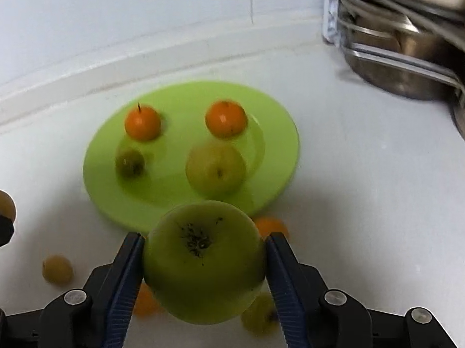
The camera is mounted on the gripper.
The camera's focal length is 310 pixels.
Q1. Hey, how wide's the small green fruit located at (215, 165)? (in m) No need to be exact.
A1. It measures about 0.05 meters.

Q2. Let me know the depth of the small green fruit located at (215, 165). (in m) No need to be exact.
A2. Its depth is about 0.24 meters.

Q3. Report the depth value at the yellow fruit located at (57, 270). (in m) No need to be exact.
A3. Roughly 0.22 meters from the viewpoint.

